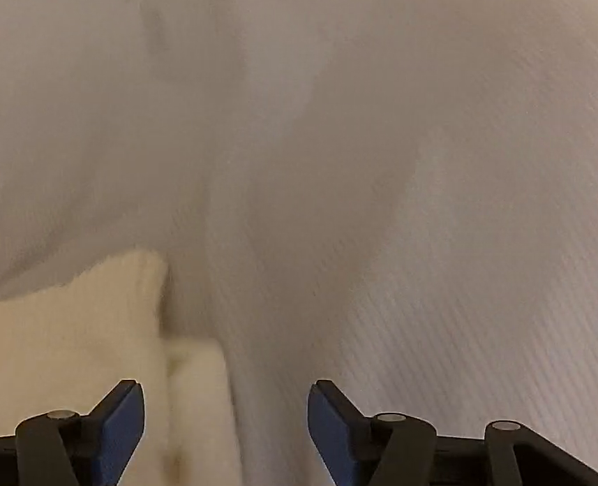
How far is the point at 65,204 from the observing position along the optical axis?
308 mm

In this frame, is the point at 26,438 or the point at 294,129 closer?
the point at 26,438

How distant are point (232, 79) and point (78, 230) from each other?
13.2 cm

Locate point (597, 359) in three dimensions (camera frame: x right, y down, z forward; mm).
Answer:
(104, 38, 153)

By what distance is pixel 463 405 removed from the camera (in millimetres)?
174

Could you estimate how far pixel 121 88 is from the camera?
14.16 inches

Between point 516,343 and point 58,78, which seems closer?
point 516,343

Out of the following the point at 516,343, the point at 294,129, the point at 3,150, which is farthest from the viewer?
the point at 3,150

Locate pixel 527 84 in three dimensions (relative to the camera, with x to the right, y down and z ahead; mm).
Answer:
(102, -70, 206)

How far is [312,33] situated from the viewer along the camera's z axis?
0.910 ft

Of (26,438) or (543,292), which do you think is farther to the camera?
(543,292)

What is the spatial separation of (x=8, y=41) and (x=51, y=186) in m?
0.29

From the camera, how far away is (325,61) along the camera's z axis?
265 mm

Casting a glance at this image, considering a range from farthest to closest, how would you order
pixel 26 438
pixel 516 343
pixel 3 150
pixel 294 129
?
1. pixel 3 150
2. pixel 294 129
3. pixel 516 343
4. pixel 26 438

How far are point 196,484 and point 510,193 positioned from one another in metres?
0.17

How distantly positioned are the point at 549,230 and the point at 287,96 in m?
0.15

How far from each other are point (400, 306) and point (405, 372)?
2.5 cm

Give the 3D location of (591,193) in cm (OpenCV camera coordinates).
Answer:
(11.5, -2.0, 17.8)

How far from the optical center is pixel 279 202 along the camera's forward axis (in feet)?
0.80

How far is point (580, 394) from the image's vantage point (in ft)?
0.51

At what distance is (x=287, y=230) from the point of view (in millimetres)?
235

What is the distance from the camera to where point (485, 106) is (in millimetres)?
211

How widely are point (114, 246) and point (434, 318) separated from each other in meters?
0.18
